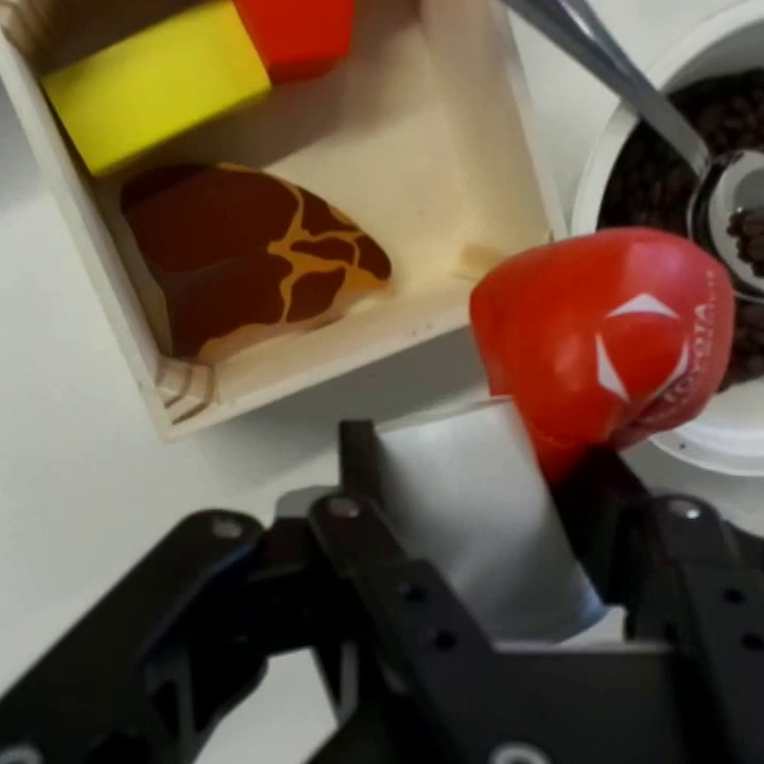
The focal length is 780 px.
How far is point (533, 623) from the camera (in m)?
0.143
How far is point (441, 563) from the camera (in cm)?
14.3
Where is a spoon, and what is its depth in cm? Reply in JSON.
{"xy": [635, 93], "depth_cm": 22.2}
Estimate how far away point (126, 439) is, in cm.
28.0
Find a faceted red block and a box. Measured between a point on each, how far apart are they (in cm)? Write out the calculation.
Faceted red block: pixel (297, 37), depth ≈ 22.1 cm
Box: pixel (337, 345), depth ≈ 23.8 cm
Offset across the image ≈ 8.7 cm
Depth offset = 23.8 − 22.1 = 1.7 cm
Distance = √(offset across the image² + depth offset²) = √(8.7² + 1.7²) = 8.9 cm
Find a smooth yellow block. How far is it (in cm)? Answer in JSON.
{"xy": [157, 85], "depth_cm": 22.5}
